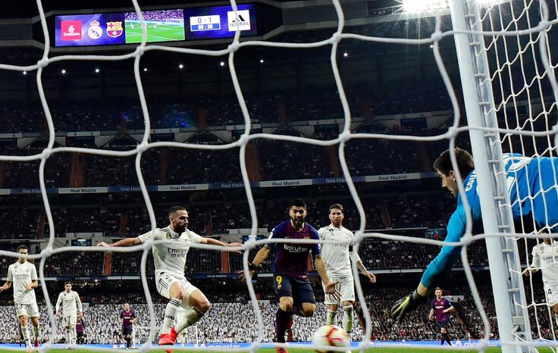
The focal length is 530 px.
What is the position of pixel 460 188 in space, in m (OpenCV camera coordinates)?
(0.86, 0.06, 2.50)

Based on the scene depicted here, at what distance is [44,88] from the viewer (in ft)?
103

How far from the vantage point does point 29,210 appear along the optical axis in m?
29.0

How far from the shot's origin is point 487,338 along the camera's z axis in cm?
216

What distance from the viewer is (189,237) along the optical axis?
7.06m

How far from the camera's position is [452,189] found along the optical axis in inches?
151

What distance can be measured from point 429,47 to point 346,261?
21679mm

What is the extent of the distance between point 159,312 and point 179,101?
13.9 meters

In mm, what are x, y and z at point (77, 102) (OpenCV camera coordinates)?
(-12021, -4417, 31821)

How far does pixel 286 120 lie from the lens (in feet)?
99.7

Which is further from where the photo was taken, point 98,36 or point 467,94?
point 98,36

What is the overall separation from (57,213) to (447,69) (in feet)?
75.1

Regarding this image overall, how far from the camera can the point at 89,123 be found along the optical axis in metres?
30.8

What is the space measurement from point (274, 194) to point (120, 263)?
344 inches

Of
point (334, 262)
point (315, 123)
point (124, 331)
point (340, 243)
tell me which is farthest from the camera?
point (315, 123)

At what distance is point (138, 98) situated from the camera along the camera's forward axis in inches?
1247

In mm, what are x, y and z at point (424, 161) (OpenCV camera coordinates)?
(7515, -766, 27368)

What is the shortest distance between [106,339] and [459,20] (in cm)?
2139

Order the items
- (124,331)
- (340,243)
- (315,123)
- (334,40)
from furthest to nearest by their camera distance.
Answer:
(315,123) > (124,331) > (334,40) > (340,243)

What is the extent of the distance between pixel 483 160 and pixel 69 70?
97.0 ft

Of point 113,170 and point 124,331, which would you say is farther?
point 113,170

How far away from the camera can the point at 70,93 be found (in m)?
31.8

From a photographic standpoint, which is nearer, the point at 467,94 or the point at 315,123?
the point at 467,94
